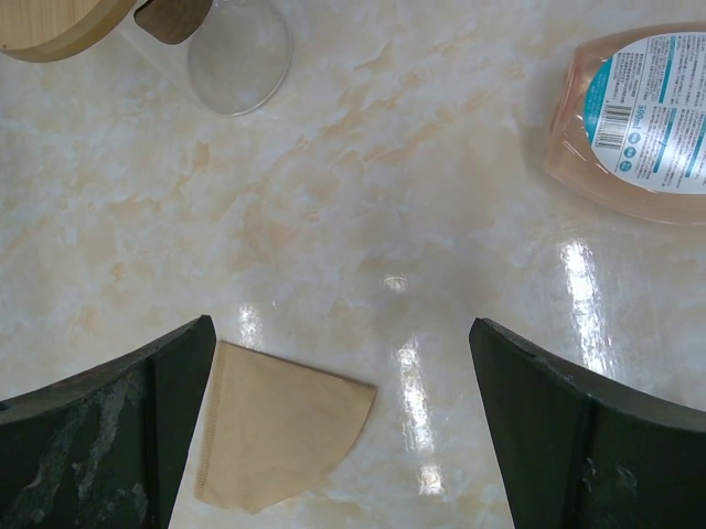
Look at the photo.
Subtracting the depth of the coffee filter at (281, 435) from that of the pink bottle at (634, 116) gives -10.2 cm.
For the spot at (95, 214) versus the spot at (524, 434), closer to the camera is the spot at (524, 434).
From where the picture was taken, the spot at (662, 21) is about 22.7 cm away.
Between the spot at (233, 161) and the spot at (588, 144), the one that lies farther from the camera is the spot at (233, 161).
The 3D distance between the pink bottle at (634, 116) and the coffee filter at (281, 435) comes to 26.6 cm.
